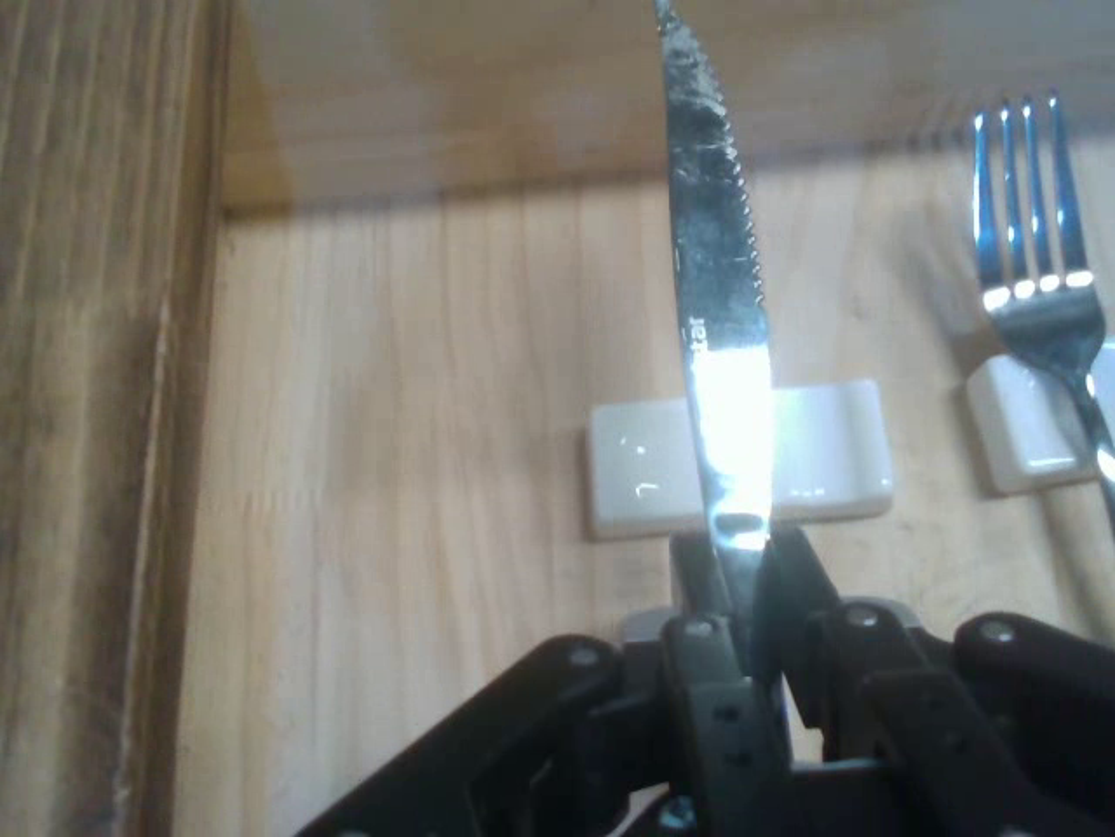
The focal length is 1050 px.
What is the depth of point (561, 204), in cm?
31.1
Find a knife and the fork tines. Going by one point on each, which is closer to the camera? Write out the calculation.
Knife: at (713, 295), depth ≈ 17.7 cm
Fork tines: at (1035, 224), depth ≈ 25.7 cm
Compare the depths: 17.7 < 25.7
Closer: knife
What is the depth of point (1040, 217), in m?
0.257
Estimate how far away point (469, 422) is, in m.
0.292
